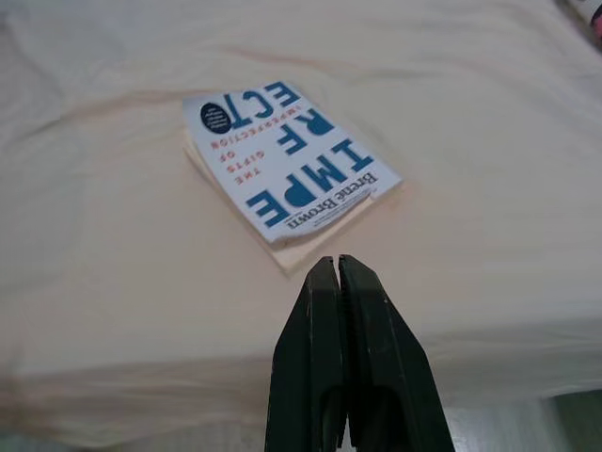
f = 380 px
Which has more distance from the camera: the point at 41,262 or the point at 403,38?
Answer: the point at 403,38
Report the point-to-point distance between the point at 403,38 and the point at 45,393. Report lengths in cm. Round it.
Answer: 55 cm
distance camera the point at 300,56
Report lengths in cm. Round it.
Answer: 48 cm
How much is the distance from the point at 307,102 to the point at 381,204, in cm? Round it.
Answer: 15 cm
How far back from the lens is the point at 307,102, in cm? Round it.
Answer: 43 cm
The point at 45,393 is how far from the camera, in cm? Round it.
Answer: 36 cm
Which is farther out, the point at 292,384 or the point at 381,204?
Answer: the point at 381,204
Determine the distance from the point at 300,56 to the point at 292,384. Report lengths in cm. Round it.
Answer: 48 cm
